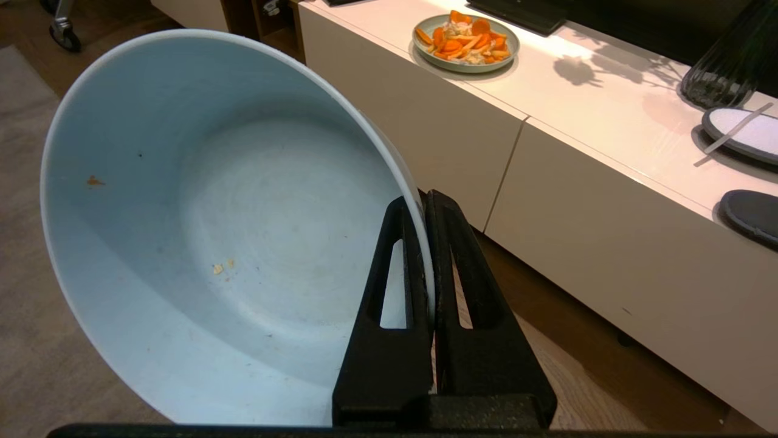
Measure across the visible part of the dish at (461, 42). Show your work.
True span ≈ 19.3 cm
Opposite edges: (414, 30), (514, 56)
Apparent span = √((514 − 414)² + (56 − 30)²) = 103 px
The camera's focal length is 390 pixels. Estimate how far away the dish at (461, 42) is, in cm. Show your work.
Distance = focal length × true span / apparent span = 390 × 19.3 / 103 = 73.1 cm
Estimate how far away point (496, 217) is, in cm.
79.9
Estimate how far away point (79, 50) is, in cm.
151.3
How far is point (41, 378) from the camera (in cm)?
74.6
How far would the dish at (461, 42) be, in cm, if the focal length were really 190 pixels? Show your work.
Distance = focal length × true span / apparent span = 190 × 19.3 / 103 = 35.6 cm
